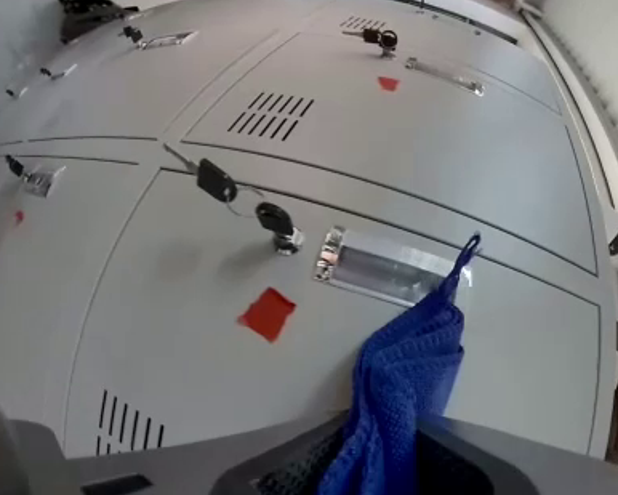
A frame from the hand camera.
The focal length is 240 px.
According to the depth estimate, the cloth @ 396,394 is 83 millimeters from the camera.
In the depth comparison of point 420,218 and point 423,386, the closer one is point 423,386.
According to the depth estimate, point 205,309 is 153 millimeters from the camera.
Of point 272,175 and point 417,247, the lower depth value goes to point 417,247.
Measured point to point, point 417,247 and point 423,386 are 95 millimeters apart.
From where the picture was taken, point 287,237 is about 163 millimeters away.
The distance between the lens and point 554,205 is 160 millimeters.
